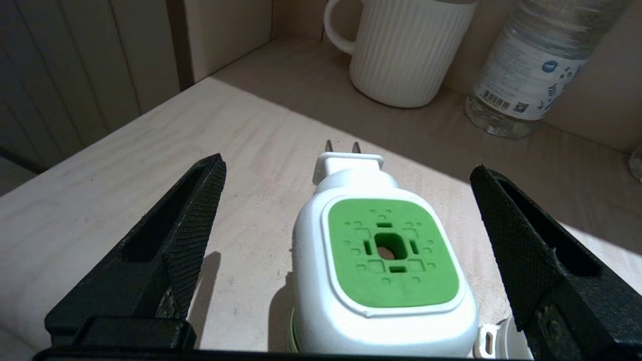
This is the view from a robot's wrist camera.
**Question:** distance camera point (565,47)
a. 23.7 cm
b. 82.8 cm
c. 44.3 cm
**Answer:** a.

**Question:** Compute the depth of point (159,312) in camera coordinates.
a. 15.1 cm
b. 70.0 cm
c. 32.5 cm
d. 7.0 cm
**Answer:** d.

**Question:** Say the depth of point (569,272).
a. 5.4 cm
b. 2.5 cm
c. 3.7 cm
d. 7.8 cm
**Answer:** d.

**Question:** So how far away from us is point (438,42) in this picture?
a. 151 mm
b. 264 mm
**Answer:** b.

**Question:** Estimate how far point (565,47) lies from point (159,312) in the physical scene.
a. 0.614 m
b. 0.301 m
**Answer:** b.

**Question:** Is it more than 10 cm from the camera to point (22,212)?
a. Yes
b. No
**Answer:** a.

